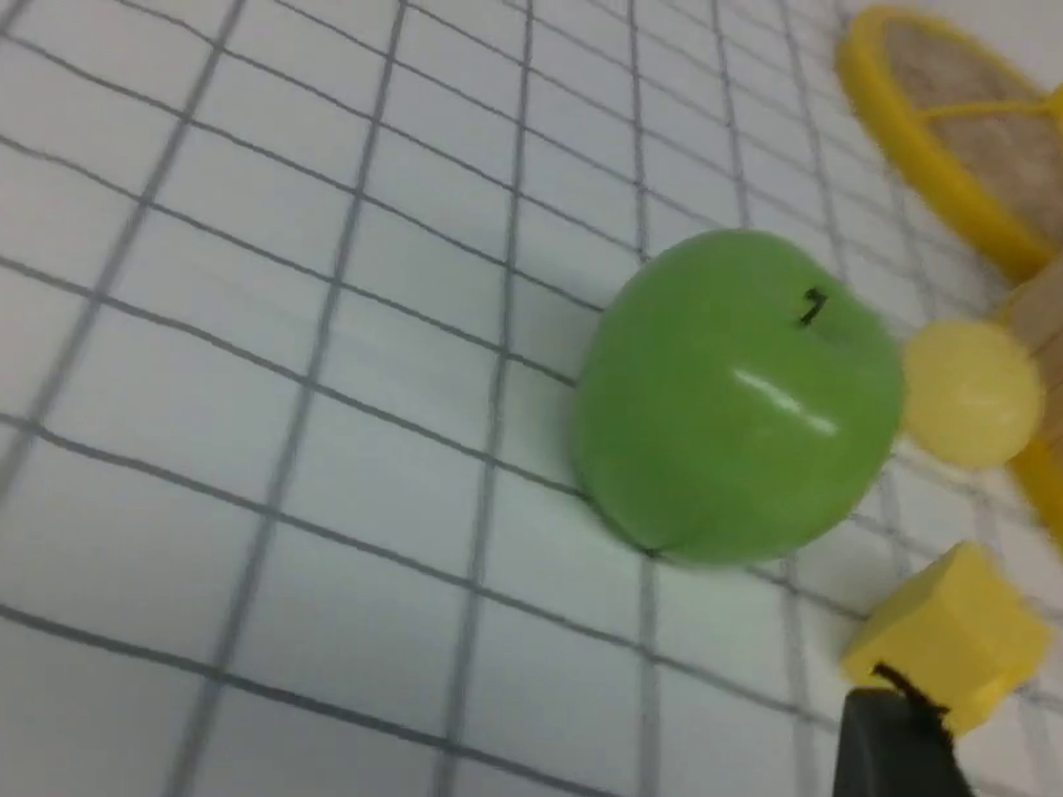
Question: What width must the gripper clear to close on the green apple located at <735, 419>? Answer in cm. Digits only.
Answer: 7.4

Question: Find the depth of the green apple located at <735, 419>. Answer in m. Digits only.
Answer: 0.252

